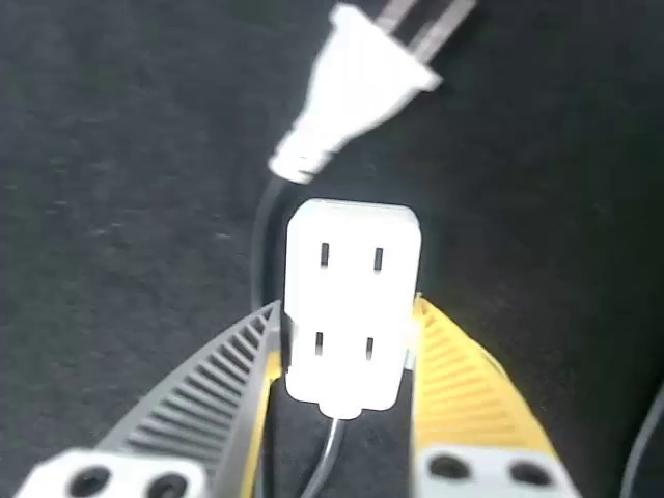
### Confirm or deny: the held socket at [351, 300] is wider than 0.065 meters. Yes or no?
No

